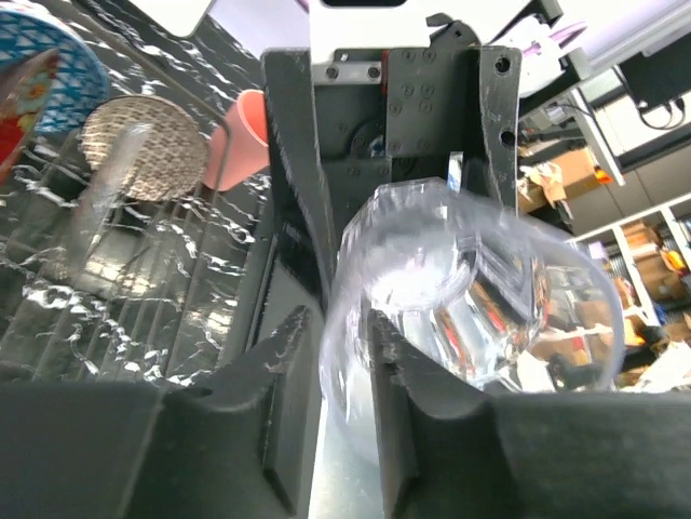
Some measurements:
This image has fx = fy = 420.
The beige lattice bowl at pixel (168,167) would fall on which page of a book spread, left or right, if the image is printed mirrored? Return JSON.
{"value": "right"}
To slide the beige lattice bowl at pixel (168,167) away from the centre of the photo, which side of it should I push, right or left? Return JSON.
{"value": "right"}
